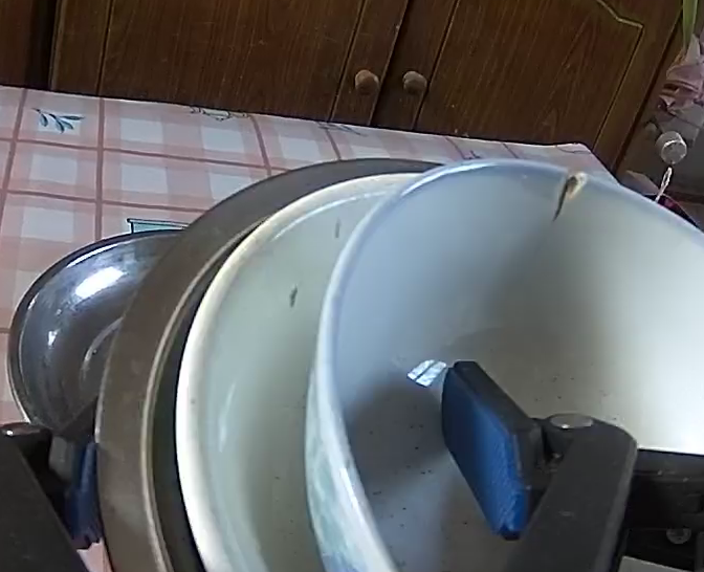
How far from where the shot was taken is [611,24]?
87.8 centimetres

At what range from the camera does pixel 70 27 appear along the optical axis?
73.3cm

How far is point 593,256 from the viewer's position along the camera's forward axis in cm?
16.6

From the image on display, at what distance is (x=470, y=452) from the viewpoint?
12.9 centimetres

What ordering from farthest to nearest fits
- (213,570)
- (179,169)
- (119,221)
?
(179,169), (119,221), (213,570)

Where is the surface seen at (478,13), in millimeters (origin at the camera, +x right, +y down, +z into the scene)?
(145, -303, 831)

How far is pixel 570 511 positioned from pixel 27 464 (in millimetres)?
62

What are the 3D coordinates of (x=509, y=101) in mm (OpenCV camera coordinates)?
(193, -221, 915)

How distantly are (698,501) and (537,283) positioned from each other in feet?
0.26

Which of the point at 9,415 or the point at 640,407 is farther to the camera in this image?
the point at 9,415

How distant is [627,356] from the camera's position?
0.17 m

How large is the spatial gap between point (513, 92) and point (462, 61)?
85 mm

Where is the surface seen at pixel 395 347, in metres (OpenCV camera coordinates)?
(0.008, 0.012, 0.149)

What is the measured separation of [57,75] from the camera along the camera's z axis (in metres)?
0.76

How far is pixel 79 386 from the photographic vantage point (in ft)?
1.23

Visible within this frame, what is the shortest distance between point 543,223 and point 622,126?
0.90 metres

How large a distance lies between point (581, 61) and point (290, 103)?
1.192 feet

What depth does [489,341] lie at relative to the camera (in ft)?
0.54

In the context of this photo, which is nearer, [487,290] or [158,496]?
[158,496]

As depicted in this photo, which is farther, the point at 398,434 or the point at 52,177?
the point at 52,177

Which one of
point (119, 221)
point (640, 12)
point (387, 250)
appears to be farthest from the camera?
point (640, 12)

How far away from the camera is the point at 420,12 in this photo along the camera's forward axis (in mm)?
815

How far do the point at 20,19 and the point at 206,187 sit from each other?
341 mm
